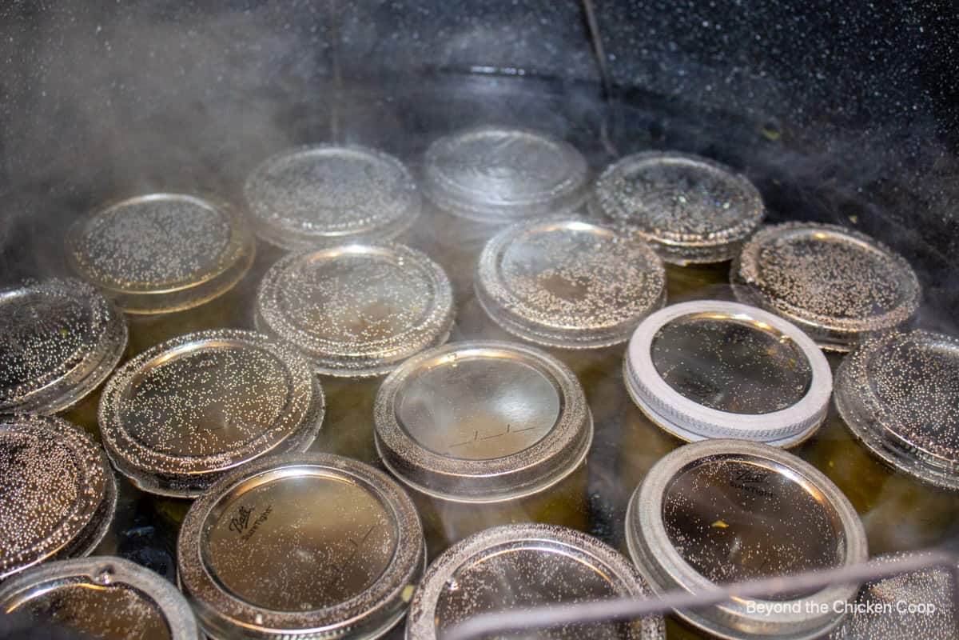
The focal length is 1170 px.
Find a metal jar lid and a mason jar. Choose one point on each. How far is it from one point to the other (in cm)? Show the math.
Metal jar lid: pixel (206, 408), depth ≈ 39.0 cm
Mason jar: pixel (486, 438), depth ≈ 37.9 cm
Gap across the image ≈ 9.3 cm
Depth gap = 39.0 − 37.9 = 1.1 cm
Total distance = √(gap across the image² + depth gap²) = √(9.3² + 1.1²) = 9.4 cm
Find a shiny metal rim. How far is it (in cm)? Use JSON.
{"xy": [714, 418], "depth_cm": 38.5}
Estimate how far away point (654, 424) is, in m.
0.40
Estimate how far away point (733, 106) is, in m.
0.52
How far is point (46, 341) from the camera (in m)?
0.41
